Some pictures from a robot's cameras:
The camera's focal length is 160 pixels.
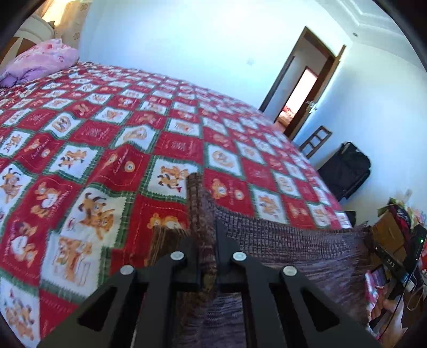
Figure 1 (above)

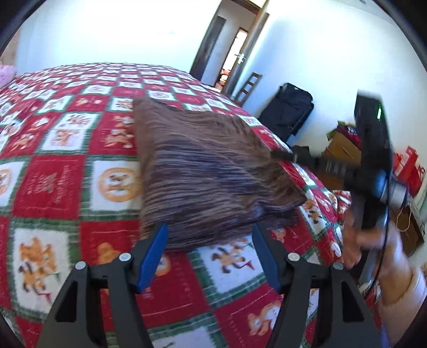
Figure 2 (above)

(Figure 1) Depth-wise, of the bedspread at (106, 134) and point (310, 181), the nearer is the bedspread at (106, 134).
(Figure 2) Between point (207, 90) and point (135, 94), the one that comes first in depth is point (135, 94).
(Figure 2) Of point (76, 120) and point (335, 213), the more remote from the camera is point (335, 213).
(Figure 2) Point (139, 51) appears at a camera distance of 138 centimetres.
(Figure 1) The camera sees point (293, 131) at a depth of 180 centimetres.
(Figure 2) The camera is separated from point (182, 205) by 13 centimetres.
